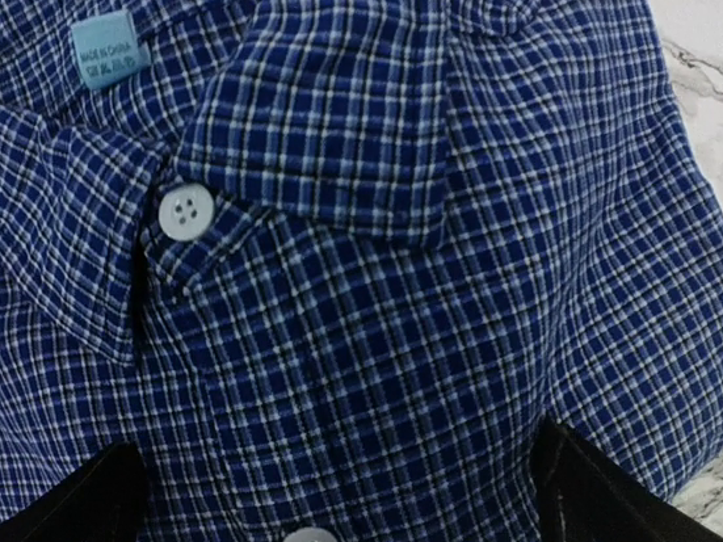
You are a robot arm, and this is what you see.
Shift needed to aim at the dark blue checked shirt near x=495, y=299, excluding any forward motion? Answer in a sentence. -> To center the dark blue checked shirt near x=495, y=299 on the tool axis, the gripper moves 3.9 centimetres to the right and 3.1 centimetres up.
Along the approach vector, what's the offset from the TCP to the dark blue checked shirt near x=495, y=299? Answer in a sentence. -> Along the tool axis, the dark blue checked shirt near x=495, y=299 sits beyond the tool tip by 2.3 centimetres.
